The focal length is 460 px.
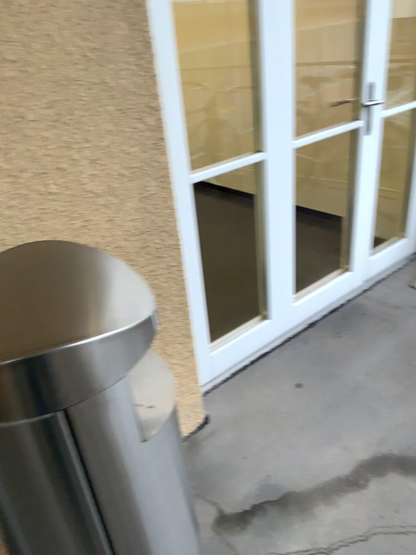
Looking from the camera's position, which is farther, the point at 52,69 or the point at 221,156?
the point at 221,156

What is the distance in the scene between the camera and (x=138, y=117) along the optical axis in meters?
1.23

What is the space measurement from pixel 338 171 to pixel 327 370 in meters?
1.84

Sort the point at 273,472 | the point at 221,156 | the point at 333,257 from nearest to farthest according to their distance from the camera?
1. the point at 273,472
2. the point at 333,257
3. the point at 221,156

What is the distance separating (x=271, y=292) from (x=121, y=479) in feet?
4.61

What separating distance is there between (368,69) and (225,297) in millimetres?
1352

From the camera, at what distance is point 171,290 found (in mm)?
1498

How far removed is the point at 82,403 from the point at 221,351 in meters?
1.35

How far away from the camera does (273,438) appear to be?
5.68 feet

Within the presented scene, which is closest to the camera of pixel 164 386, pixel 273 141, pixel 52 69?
pixel 164 386

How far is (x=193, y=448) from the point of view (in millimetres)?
1729

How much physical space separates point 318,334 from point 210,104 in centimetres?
264

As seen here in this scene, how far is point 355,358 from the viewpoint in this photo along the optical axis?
2.08m

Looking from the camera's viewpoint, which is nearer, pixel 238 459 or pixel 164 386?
pixel 164 386

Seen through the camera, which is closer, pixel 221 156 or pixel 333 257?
pixel 333 257

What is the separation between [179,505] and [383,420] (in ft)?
3.67

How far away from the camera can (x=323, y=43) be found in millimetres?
3047

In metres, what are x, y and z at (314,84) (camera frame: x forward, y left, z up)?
(3.23, -0.75, 1.31)

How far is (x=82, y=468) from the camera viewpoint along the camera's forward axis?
28.0 inches

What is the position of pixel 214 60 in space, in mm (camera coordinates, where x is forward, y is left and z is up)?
(3898, -63, 1785)

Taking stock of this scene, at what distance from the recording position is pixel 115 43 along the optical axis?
1125 millimetres

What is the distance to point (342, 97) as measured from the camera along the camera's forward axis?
307 centimetres

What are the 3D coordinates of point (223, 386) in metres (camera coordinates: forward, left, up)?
(2.01, -0.07, -0.50)
